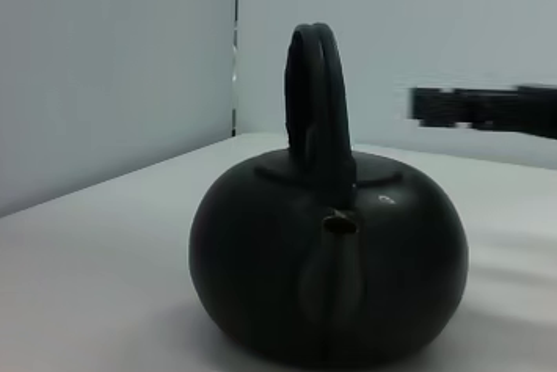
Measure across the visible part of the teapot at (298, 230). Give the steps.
Real size: about 11.4 cm
Endpoints: (201, 299), (397, 161)
Size in pixels = sqrt((397 - 201)^2 + (299 - 161)^2) = 240 px
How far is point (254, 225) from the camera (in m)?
0.43
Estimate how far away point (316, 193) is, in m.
0.42
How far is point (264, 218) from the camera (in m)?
0.42
